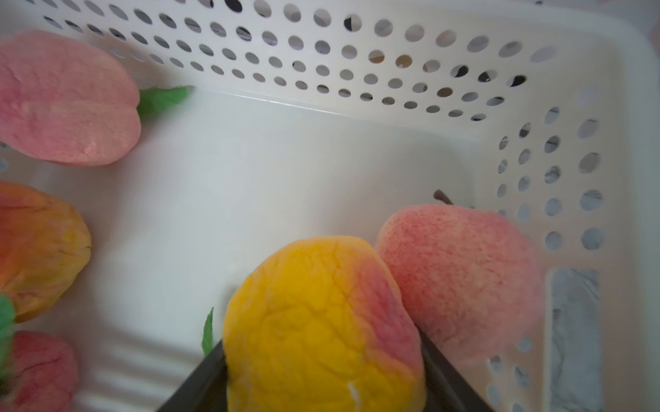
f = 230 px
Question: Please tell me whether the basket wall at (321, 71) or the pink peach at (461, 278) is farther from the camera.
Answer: the basket wall

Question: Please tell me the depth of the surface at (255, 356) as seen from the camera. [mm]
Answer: 62 mm

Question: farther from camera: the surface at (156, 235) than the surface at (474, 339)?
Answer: yes

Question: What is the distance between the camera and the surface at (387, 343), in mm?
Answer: 63 mm

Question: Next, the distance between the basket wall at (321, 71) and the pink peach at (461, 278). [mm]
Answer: 125 mm

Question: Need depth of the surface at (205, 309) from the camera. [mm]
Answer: 147 mm

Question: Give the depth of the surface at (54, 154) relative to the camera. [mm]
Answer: 125 mm

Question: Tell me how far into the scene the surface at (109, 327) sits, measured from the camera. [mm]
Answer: 146 mm

